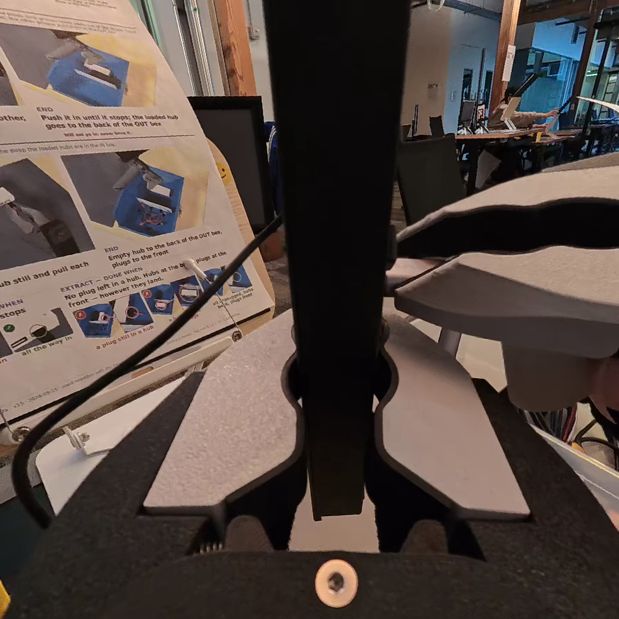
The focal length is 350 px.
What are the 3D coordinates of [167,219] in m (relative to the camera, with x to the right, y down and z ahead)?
(-0.139, -0.087, 0.379)

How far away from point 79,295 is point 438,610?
0.361 meters

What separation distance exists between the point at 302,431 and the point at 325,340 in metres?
0.022

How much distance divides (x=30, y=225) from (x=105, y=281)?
0.065m

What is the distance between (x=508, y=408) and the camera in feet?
0.257

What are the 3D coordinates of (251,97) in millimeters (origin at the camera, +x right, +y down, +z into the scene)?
(-122, -472, 858)

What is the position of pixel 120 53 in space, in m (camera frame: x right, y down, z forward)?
(-0.181, -0.247, 0.388)

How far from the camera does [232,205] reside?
425mm

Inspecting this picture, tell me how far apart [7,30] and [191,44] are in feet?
15.599

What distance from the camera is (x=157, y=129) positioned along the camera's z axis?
0.383 m

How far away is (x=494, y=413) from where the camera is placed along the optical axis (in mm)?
77

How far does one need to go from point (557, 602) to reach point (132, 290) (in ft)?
1.223

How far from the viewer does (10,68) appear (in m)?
0.332

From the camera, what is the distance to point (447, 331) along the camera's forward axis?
465mm

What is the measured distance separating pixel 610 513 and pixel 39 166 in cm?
54.3

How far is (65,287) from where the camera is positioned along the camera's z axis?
324 millimetres

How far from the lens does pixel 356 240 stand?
70 millimetres

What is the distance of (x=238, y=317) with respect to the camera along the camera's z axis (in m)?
0.405
